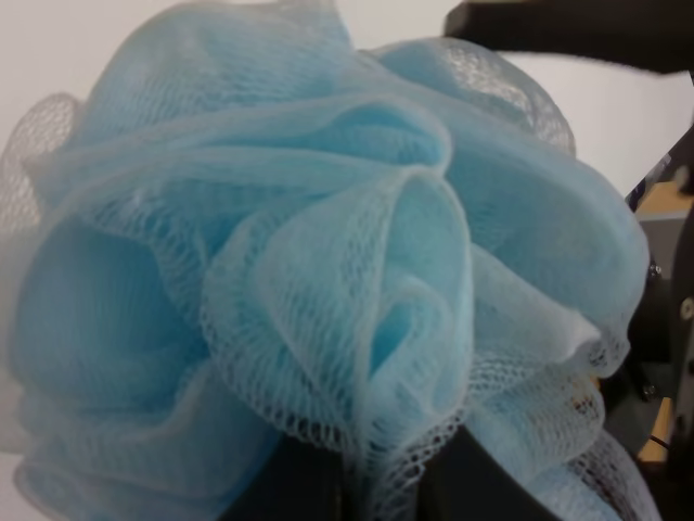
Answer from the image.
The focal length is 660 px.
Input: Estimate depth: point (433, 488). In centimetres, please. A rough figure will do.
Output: 8 cm
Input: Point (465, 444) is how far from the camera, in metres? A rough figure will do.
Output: 0.09 m
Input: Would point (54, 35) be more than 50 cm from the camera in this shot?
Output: nope
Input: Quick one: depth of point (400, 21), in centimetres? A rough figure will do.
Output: 44 cm
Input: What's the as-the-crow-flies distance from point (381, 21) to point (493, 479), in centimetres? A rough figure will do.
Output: 40 cm
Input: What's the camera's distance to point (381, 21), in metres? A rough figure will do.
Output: 0.43 m
